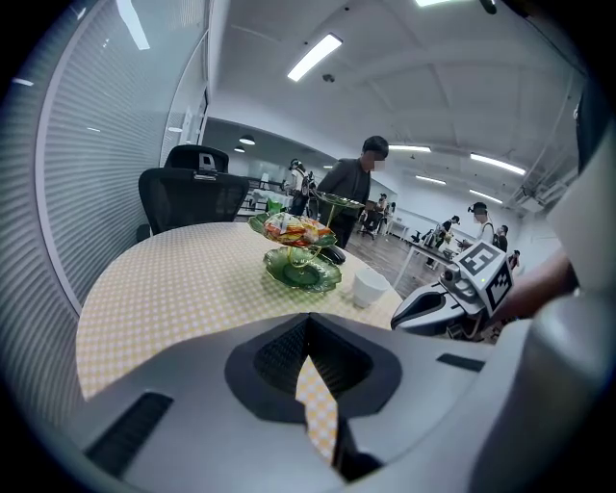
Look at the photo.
From this vantage point, how far off is the spot at pixel (x=394, y=275)?
[1] 8.0 feet [2] 2.6 feet [3] 5.5 feet [4] 3.8 feet
1
Can you tell if the spot at pixel (x=390, y=199) is more than 8 feet away from the camera?
[1] No [2] Yes
2
What's the depth to the spot at pixel (x=422, y=149)?
[1] 40.0 feet [2] 8.9 feet [3] 18.9 feet [4] 4.2 feet
2
Given 0.47 feet, is the spot at pixel (x=252, y=308) nearer the camera than that?
[1] Yes [2] No
2
